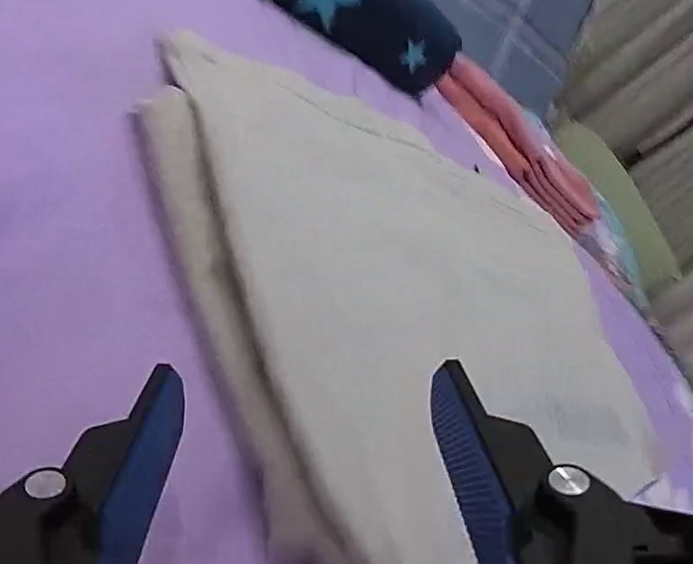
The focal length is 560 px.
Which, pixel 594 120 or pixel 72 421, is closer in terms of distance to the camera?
pixel 72 421

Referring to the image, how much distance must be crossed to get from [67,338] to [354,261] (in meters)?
0.14

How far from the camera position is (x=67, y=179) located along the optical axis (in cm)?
16.7

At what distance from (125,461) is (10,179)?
114 mm

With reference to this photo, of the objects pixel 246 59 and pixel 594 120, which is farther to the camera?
pixel 594 120

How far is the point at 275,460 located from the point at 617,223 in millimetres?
1303

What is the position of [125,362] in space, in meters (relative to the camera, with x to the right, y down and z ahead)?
(-0.062, 0.024, 0.150)

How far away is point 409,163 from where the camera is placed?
37.1cm

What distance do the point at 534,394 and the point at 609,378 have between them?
0.18 meters

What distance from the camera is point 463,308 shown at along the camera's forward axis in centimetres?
31.6

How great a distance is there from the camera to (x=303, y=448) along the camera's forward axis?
163 millimetres

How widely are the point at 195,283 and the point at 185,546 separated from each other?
0.269ft

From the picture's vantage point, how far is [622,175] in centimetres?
143.0

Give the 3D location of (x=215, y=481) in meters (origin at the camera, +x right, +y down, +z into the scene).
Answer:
(-0.036, 0.057, 0.149)

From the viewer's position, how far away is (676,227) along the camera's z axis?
1388 mm

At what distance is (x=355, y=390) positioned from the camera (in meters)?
0.20

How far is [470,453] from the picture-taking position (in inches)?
3.89

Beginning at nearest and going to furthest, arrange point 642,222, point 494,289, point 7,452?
point 7,452 → point 494,289 → point 642,222

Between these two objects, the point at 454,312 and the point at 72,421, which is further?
the point at 454,312

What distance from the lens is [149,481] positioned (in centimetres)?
9.2

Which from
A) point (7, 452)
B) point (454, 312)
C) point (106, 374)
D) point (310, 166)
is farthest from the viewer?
point (454, 312)

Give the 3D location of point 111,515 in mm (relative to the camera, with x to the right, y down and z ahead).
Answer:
(-35, 36, 74)

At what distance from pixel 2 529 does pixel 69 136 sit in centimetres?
15.2
